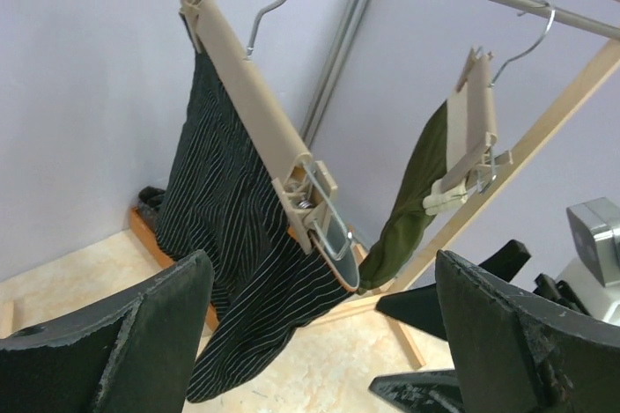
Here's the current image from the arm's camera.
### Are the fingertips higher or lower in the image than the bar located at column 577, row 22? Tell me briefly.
The fingertips are lower in the image.

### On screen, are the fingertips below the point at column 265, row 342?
No.

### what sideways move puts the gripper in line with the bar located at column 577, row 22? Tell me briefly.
From here, 22.3 centimeters to the right.

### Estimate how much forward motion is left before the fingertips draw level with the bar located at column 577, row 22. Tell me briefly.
Roughly 25.9 centimeters ahead of the tips.

